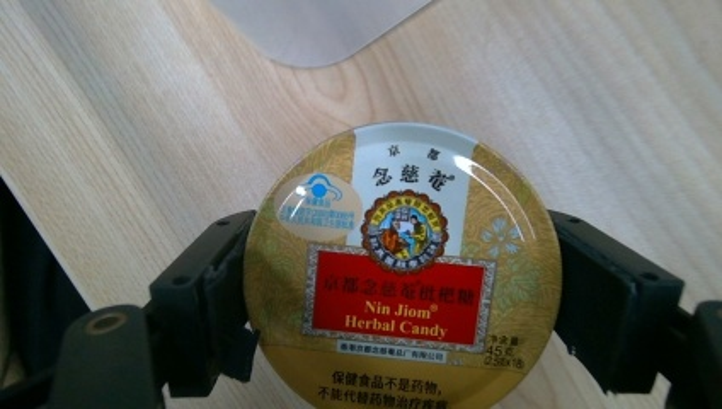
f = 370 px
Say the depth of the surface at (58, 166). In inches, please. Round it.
It's roughly 5 in from the lens.

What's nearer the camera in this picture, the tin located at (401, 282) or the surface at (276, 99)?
The tin located at (401, 282), I think.

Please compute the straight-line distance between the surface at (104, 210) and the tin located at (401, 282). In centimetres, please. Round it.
Straight line: 11 cm.

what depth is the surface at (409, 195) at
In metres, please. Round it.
That's 0.07 m.

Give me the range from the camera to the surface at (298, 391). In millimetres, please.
Maybe 79 mm.

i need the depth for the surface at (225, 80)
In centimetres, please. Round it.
I'd say 12 cm.

